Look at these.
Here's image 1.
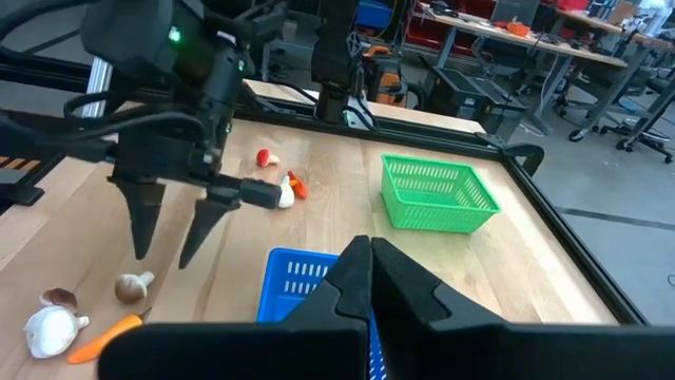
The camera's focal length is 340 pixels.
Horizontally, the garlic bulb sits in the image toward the left.
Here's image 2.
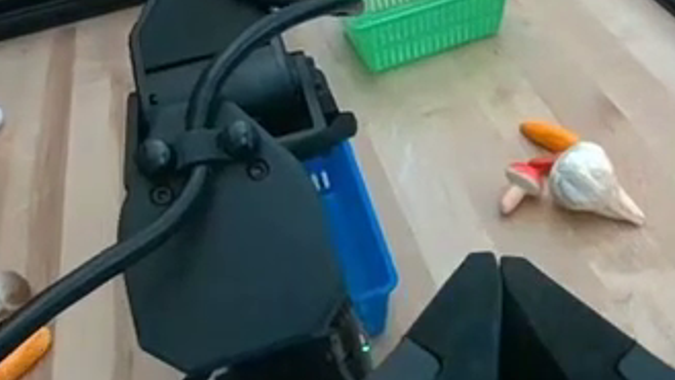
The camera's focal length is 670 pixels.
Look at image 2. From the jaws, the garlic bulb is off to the right as seen in the photo.
